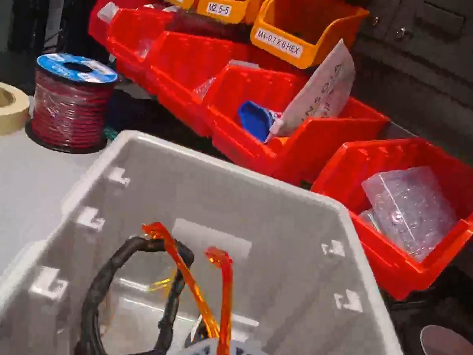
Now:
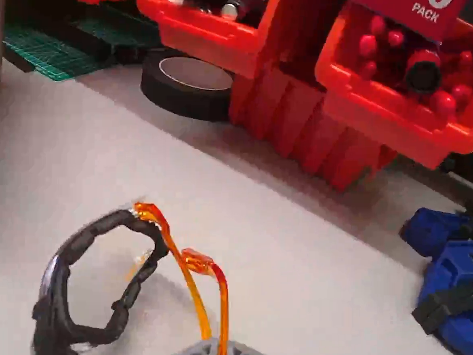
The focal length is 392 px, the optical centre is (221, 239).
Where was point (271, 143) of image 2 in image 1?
out of view
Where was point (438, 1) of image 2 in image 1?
out of view
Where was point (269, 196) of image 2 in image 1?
out of view
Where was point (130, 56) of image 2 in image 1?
hidden
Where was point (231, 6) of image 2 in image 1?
out of view
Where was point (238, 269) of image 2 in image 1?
out of view
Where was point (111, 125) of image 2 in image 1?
out of view
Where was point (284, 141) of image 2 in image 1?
out of view
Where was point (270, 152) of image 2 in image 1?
out of view
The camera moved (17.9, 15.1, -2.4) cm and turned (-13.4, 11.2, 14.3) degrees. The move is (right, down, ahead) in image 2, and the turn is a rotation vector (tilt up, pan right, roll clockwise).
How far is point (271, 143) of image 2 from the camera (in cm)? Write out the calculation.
Same point in image 1: out of view, so can't triangulate
Depth by eye ~ 37.8 cm
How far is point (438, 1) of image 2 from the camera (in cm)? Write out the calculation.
Same point in image 1: out of view, so can't triangulate
Depth by eye ~ 18.1 cm
